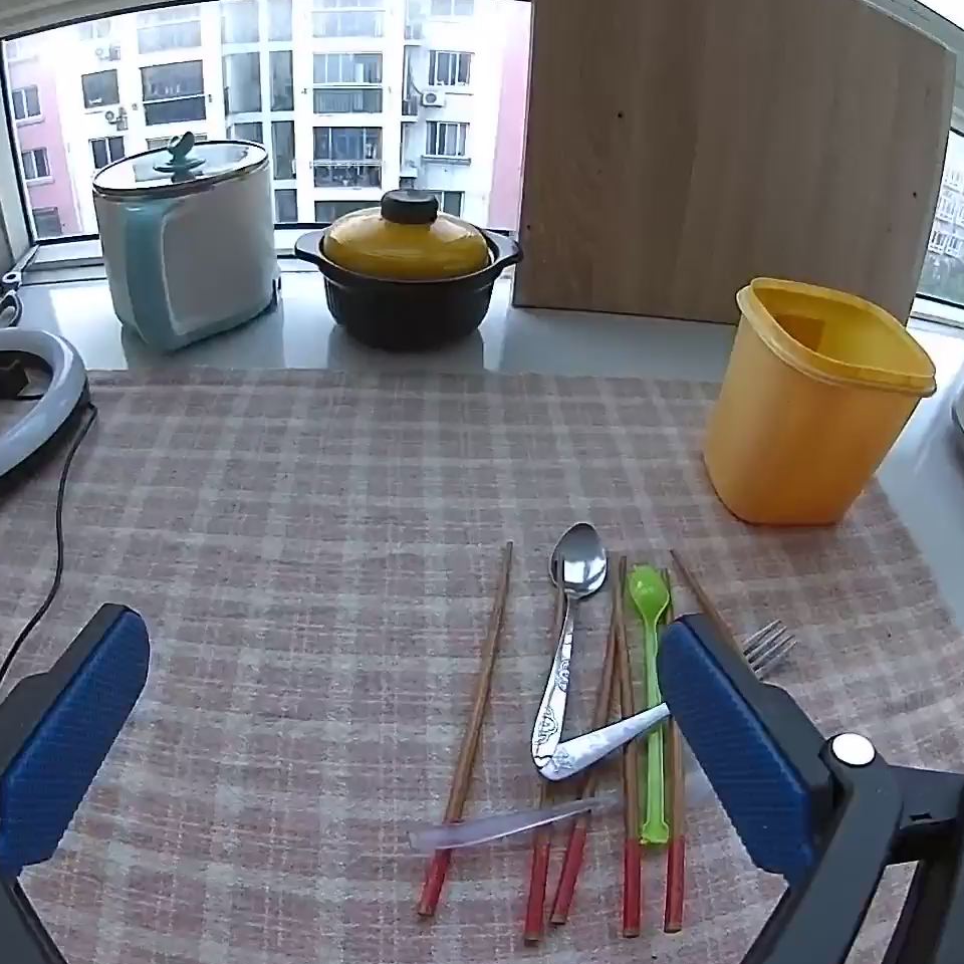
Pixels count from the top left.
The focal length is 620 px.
The yellow lid at 402,238 is how far from the yellow tub at 825,379? Use a full sentence.
Going straight from the yellow tub at 825,379 to the yellow lid at 402,238 covers 34.4 centimeters.
Give me the longest visible dimension of the yellow lid at 402,238. Use a full sentence.
End to end, the yellow lid at 402,238 spans about 14.0 centimeters.
